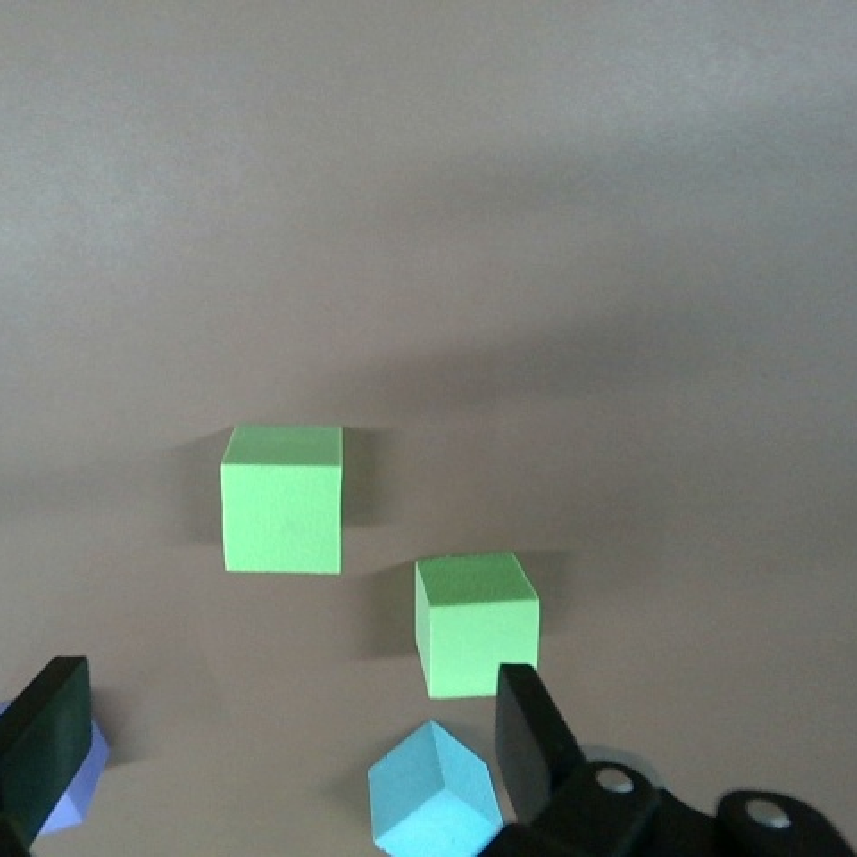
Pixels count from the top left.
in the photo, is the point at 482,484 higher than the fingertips Yes.
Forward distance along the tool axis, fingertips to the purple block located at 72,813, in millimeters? 232 millimeters more.
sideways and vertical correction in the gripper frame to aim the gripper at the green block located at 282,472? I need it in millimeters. It's 17 millimeters to the left and 29 millimeters up.
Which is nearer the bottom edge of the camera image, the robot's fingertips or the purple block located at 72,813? The purple block located at 72,813 is closer to the bottom edge than the robot's fingertips.
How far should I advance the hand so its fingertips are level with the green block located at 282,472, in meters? 0.180 meters ahead.
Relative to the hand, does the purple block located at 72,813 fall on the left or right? Pretty sure it's left.
